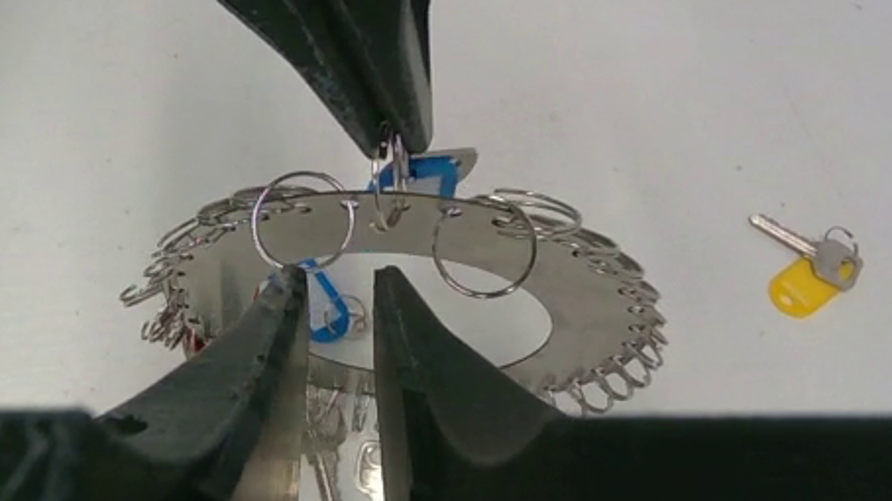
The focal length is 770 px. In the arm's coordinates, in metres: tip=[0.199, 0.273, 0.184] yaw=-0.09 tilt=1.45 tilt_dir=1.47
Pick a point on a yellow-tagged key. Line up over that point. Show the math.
Yellow-tagged key: pixel (828, 270)
Where the gripper would land: (308, 477)
Error right in the picture ≈ 0.240 m
Error up in the picture ≈ 0.097 m
Picture right, in the arm's axes = (cos(yaw), sin(yaw)) = (cos(-0.09), sin(-0.09)) = (0.996, -0.090)
Picture up, in the arm's axes = (-sin(yaw), cos(yaw)) = (0.090, 0.996)
Move = error right * picture right + error up * picture up = 0.240 * (0.996, -0.090) + 0.097 * (0.090, 0.996) = (0.248, 0.075) m
Goal = tip + move = (0.199, 0.273) + (0.248, 0.075) = (0.447, 0.348) m
Distance to move = sqrt(0.248^2 + 0.075^2) = 0.259 m
Already lined up (within 0.02 m)? 0.259 >= 0.02, so no
